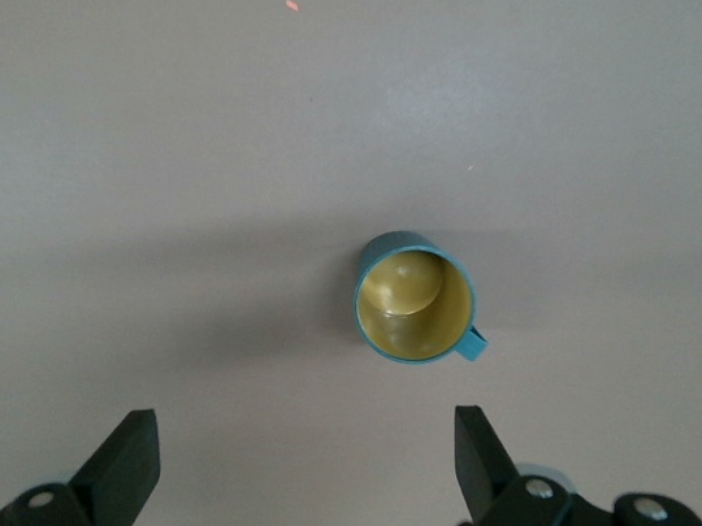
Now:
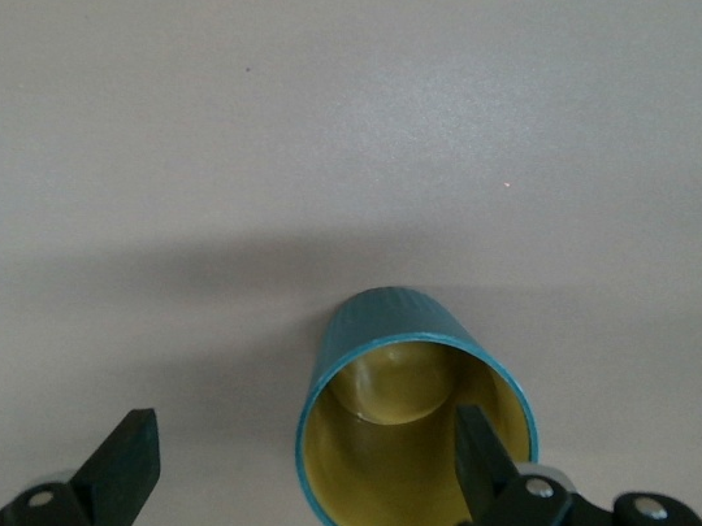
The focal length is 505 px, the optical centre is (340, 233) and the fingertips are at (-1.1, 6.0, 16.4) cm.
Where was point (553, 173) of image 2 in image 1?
[500, 159]
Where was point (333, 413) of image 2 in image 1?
[366, 304]
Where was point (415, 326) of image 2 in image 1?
[414, 243]
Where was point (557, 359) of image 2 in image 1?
[502, 273]
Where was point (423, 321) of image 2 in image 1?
[419, 241]
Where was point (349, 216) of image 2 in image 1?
[371, 189]
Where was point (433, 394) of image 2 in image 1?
[427, 294]
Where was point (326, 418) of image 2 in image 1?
[366, 310]
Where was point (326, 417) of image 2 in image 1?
[366, 309]
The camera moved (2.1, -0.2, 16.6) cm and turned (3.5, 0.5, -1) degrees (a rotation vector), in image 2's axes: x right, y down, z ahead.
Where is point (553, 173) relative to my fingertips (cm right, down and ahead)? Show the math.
Match in image 1: (500, 159)
Lens distortion: small
Corrected for the turn = (500, 159) rotated by (-3.5, -0.5, 1) degrees = (495, 193)
Shift in x = 495 - 553 = -58 px
Pixels from centre = 495 - 340 = 155 px
Depth = (focal length * move right - pixels from centre * move ahead) / shift = (505 * 2.1 - 155 * 16.6) / (-58) = (1060.5 - 2573) / (-58) = -1512.5 / (-58) = 26.1 cm
Right of the camera = (x - centre x) * depth / focal length = (553 - 340) * 26.1 / 505 = 11.0 cm
Down from the camera = (y - centre y) * depth / focal length = (173 - 233) * 26.1 / 505 = -3.1 cm
From the fingertips = (right, down, depth) - fingertips = (11.0, -3.1, 26.1) - (-1.1, 6.0, 16.4) = (12.1, -9.1, 9.7) cm
Would closing now pinch that exact spot? no
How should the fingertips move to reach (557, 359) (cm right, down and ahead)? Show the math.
Match in image 1: (502, 273)
Lens distortion: small
Corrected for the turn = (502, 273) rotated by (-3.5, -0.5, 1) degrees = (497, 307)
Shift in x = 497 - 557 = -60 px
Pixels from centre = 497 - 340 = 157 px
Depth = (focal length * move right - pixels from centre * move ahead) / shift = (505 * 2.1 - 157 * 16.6) / (-60) = (1060.5 - 2606.2) / (-60) = -1545.7 / (-60) = 25.8 cm
Right of the camera = (x - centre x) * depth / focal length = (557 - 340) * 25.8 / 505 = 11.1 cm
Down from the camera = (y - centre y) * depth / focal length = (359 - 233) * 25.8 / 505 = 6.4 cm
From the fingertips = (right, down, depth) - fingertips = (11.1, 6.4, 25.8) - (-1.1, 6.0, 16.4) = (12.2, 0.4, 9.4) cm
Would closing now pinch that exact spot? no
